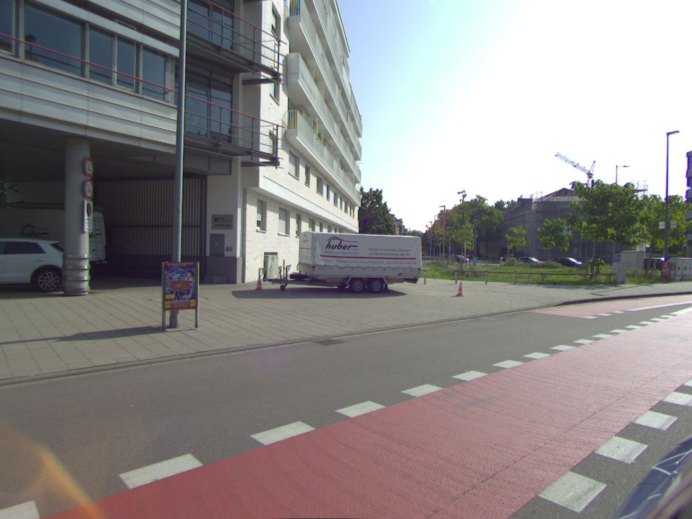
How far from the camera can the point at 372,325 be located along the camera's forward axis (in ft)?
31.2

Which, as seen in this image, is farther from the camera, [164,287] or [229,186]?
[229,186]

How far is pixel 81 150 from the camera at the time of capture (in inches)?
457

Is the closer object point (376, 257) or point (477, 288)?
point (376, 257)

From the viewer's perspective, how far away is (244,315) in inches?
384

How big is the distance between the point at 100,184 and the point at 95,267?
14.1ft

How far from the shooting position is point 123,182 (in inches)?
722

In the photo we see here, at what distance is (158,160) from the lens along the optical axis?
48.9 ft

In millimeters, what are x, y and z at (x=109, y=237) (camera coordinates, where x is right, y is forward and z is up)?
(-10511, 18487, 926)

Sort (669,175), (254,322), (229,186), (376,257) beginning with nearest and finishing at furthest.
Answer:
1. (254,322)
2. (376,257)
3. (229,186)
4. (669,175)

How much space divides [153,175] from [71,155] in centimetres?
622

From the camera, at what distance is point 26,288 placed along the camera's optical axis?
42.3 feet

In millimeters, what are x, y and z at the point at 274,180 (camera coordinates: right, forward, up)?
(-3304, 19465, 3480)

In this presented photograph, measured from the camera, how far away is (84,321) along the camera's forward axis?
8344 mm

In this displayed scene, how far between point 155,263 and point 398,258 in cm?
1037

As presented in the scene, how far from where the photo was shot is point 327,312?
1089 cm

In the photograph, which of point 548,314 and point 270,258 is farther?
point 270,258

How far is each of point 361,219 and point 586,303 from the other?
53.3 metres

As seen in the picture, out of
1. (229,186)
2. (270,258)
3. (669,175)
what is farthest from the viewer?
(669,175)

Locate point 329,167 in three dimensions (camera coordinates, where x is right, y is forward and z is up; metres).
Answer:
(-1.20, 30.59, 6.32)

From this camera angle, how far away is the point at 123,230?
60.4ft

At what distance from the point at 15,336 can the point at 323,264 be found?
9.30 meters

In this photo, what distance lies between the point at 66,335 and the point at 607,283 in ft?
78.3
